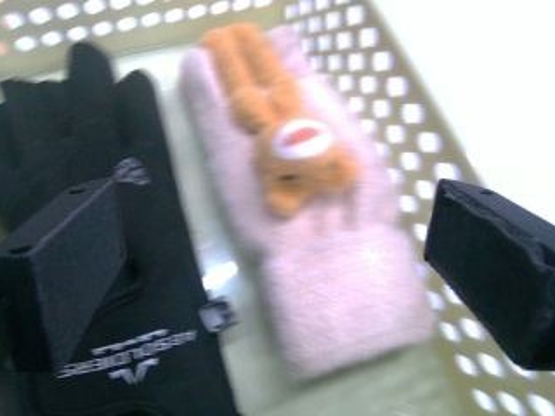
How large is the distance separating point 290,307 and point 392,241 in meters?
0.06

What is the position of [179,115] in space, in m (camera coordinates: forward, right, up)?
(0.221, -0.059, 0.055)

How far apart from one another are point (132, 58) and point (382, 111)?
15.6 centimetres

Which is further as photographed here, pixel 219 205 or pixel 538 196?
pixel 538 196

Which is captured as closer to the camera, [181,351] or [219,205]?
[181,351]

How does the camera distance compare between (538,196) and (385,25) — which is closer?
(385,25)

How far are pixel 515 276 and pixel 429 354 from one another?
0.13 metres

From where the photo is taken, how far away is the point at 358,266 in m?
0.17

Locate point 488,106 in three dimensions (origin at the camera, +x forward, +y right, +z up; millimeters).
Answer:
(268, 145, 70)

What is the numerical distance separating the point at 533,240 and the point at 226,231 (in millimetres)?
143

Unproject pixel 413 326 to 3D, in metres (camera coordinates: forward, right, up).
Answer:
(0.173, 0.061, -0.053)

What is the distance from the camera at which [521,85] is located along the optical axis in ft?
0.92

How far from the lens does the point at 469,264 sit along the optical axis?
0.296 ft

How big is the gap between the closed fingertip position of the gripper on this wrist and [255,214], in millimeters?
72

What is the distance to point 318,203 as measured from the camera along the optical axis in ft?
0.59

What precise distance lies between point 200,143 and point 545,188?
21.8 cm

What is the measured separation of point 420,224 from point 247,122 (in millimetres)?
100

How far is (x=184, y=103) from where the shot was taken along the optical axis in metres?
0.22

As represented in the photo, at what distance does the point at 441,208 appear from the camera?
9.9 cm

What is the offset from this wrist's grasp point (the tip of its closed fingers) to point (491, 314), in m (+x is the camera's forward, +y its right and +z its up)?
(-0.024, 0.049, -0.028)

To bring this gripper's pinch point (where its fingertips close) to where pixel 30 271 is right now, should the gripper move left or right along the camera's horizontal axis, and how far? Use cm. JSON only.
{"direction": "left", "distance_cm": 4.1}

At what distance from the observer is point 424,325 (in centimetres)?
17.5

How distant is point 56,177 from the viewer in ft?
0.53

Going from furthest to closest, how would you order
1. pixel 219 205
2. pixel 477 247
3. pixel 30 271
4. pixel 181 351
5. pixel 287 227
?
1. pixel 219 205
2. pixel 287 227
3. pixel 181 351
4. pixel 477 247
5. pixel 30 271

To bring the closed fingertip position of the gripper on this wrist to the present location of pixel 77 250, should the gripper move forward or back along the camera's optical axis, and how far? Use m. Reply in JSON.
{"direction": "back", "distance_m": 0.031}

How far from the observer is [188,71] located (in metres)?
0.21

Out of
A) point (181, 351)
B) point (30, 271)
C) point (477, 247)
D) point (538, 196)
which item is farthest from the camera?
point (538, 196)
